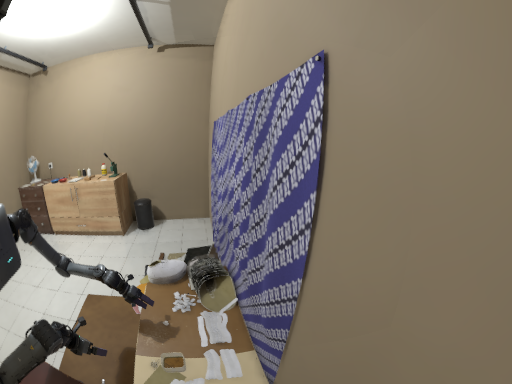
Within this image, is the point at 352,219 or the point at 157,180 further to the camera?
the point at 157,180

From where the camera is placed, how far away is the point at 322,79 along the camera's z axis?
0.836ft

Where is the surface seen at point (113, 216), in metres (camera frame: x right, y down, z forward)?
(-1.722, 0.296, 1.972)

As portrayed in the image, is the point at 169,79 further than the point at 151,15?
Yes

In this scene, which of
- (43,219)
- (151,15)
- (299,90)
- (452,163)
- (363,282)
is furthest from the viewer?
(43,219)

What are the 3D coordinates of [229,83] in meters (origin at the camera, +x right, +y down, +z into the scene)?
(-0.153, -0.626, 1.028)

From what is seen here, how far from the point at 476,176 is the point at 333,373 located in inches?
14.24

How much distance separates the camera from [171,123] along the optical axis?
2.352 metres

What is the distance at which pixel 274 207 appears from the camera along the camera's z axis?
1.396ft

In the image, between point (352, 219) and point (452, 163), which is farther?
point (352, 219)

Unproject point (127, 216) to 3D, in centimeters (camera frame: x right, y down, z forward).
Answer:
(-172.8, 33.0, 228.6)

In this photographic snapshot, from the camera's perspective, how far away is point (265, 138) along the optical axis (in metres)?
0.503

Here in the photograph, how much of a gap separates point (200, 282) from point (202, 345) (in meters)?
0.401

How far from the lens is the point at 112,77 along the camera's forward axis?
189.0 cm

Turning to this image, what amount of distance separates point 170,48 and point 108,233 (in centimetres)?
257.4

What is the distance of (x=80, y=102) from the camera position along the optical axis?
181.5 cm

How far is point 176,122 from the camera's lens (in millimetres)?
2369

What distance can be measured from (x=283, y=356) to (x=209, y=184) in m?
2.367

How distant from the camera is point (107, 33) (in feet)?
4.293

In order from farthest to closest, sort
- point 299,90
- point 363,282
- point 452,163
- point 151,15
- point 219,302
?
point 151,15, point 219,302, point 299,90, point 363,282, point 452,163

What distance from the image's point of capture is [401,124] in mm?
151

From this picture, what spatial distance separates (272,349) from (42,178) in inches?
146.98

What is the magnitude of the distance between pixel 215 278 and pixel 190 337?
0.409 metres
